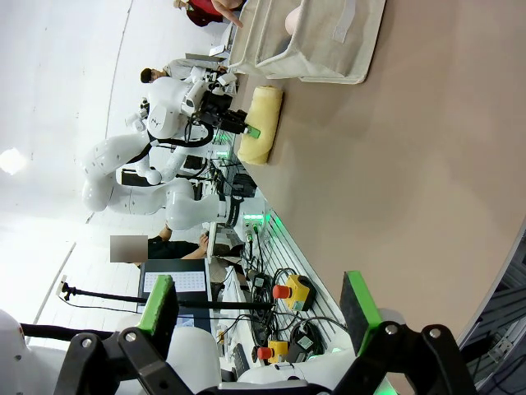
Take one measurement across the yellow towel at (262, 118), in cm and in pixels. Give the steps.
Physical size ~ 21.7 cm
Edge pixels: (251, 164), (270, 85)
Apparent size = sqrt((270 - 251)**2 + (164 - 85)**2) = 81 px
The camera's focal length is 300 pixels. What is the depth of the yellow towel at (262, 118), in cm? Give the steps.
Distance = focal length * physical size / apparent size = 300 * 21.7 / 81 = 80.4 cm
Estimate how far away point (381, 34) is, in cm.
37.9
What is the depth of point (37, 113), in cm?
351.9
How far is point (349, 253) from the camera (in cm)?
41.6
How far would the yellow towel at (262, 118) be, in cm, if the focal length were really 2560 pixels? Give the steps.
Distance = focal length * physical size / apparent size = 2560 * 21.7 / 81 = 685.8 cm
